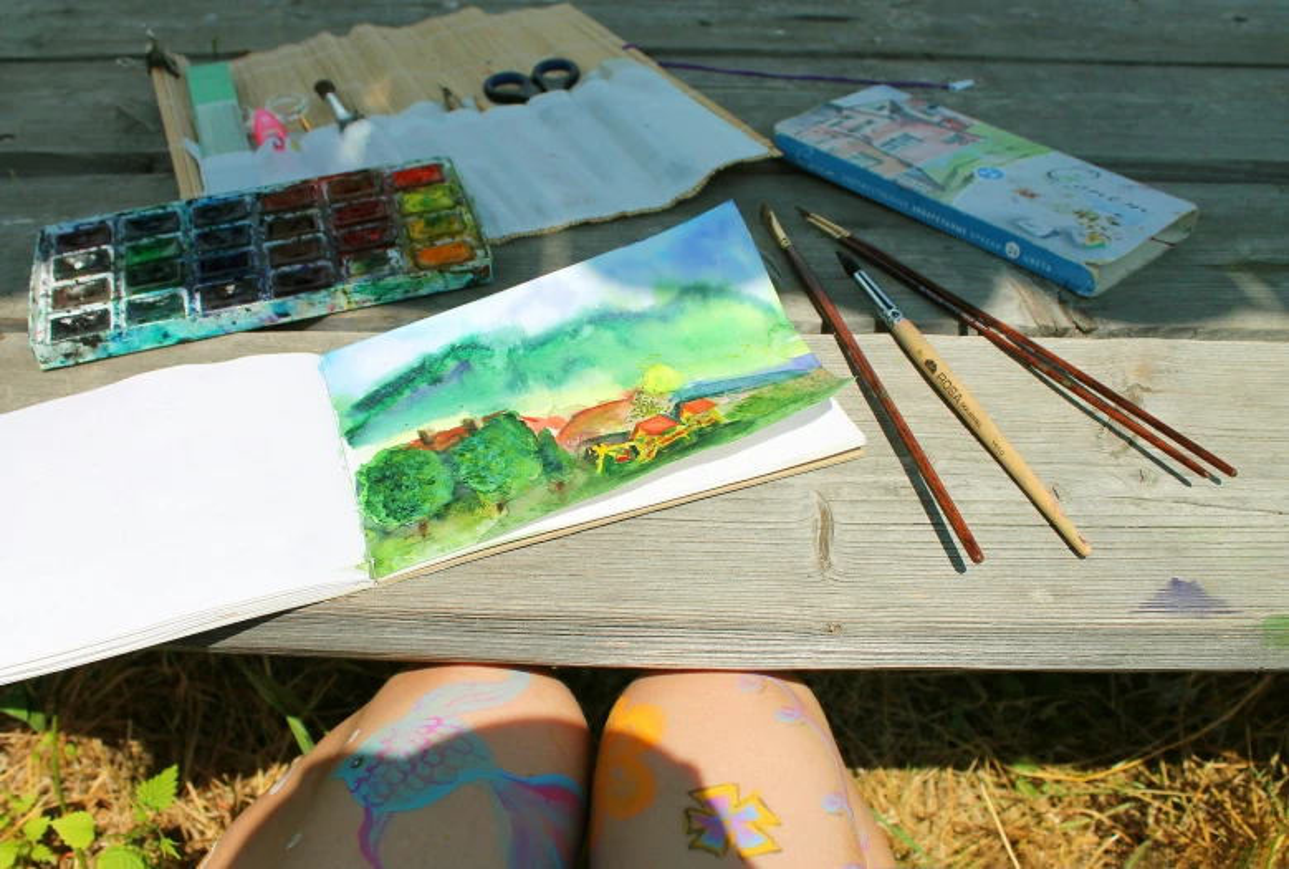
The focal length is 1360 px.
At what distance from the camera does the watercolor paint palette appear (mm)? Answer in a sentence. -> That's 616 millimetres.
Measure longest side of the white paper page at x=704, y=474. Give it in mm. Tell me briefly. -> 195 millimetres end to end.
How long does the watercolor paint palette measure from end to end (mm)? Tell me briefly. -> Estimated 205 millimetres.
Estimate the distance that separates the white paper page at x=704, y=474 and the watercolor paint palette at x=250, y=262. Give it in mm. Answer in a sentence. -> They're about 238 millimetres apart.
